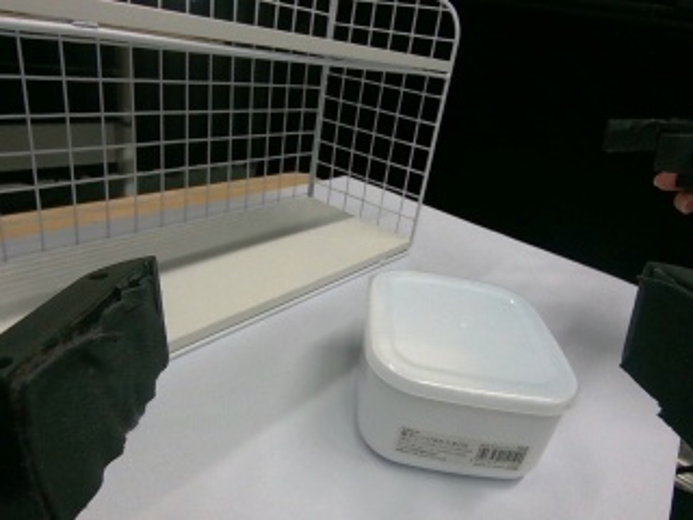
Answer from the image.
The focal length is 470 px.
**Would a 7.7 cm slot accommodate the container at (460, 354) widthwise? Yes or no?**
No.

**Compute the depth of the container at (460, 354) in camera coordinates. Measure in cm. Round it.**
25 cm.

